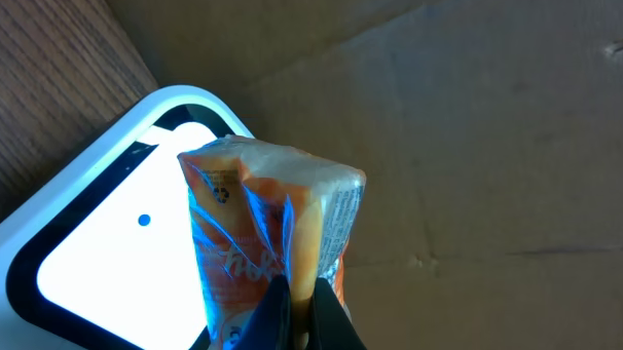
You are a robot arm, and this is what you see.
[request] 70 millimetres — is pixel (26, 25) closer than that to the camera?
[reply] No
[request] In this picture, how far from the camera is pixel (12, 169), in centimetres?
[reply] That's 14.3 centimetres.
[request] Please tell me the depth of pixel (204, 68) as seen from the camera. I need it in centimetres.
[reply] Pixel (204, 68) sits about 20.4 centimetres away.
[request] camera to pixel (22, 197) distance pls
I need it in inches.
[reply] It's about 5.7 inches away.
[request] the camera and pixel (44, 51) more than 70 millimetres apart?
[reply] Yes
